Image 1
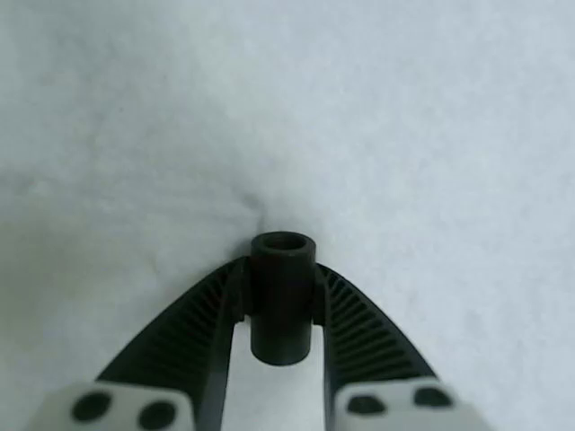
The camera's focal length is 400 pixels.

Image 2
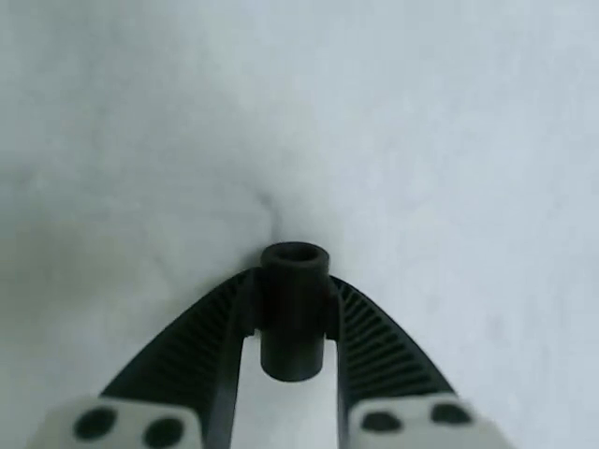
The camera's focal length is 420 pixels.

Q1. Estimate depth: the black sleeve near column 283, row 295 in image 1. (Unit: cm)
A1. 12.5

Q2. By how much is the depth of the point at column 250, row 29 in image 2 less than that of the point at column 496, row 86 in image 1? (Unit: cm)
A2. 3.9

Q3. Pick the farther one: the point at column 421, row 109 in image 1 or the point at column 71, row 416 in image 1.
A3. point at column 421, row 109 in image 1

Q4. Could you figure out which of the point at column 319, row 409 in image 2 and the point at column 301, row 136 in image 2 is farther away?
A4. point at column 319, row 409 in image 2

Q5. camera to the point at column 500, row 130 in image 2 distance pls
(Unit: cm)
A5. 12.0

